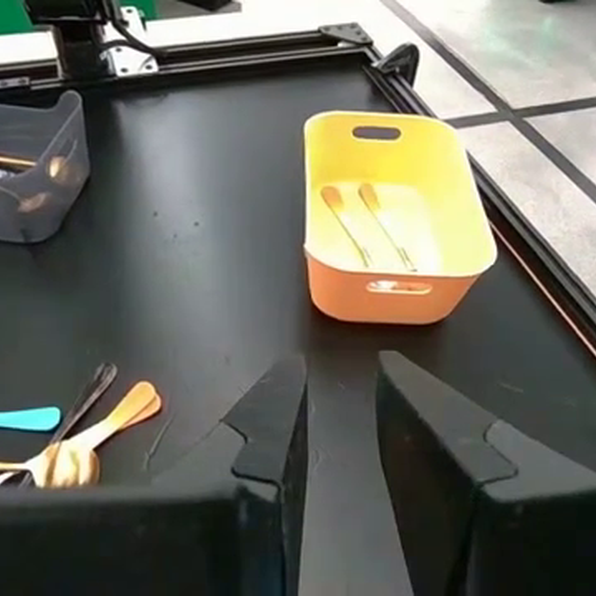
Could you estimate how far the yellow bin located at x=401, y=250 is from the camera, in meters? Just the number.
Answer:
0.513
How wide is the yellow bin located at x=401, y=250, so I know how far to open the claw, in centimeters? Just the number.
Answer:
16.7
